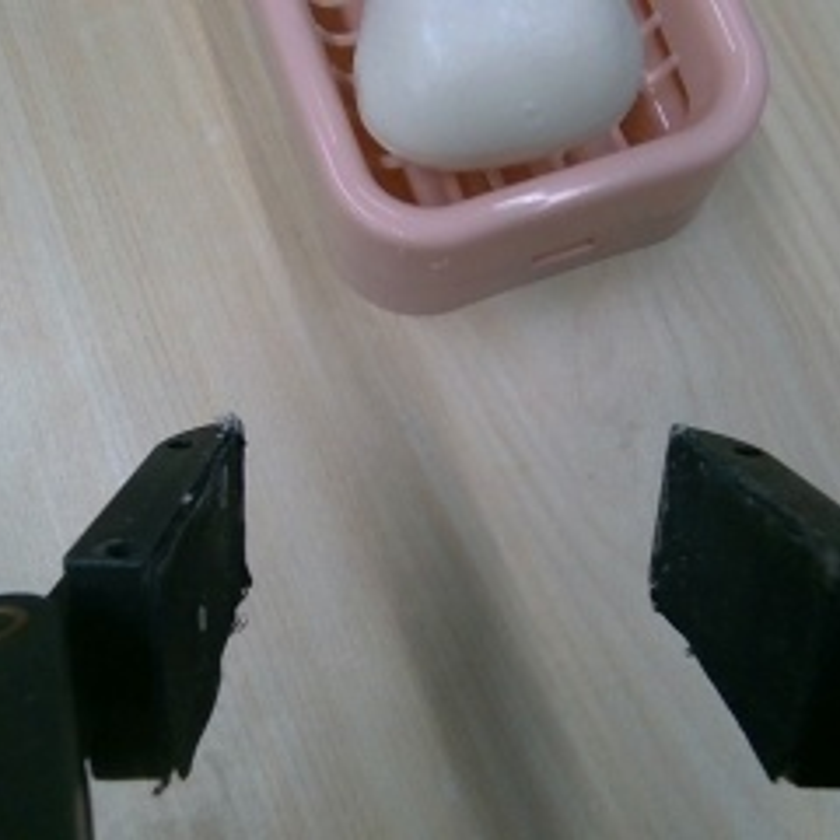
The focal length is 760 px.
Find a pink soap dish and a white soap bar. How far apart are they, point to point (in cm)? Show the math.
Pink soap dish: at (442, 236), depth ≈ 13.4 cm
White soap bar: at (498, 78), depth ≈ 12.5 cm
Gap in the image plane ≈ 2.6 cm
Depth gap = 13.4 − 12.5 = 0.9 cm
Straight-line distance = √(gap in the image plane² + depth gap²) = √(2.6² + 0.9²) = 2.8 cm
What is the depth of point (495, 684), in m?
0.152
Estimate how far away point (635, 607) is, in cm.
15.5
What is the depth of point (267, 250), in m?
0.167
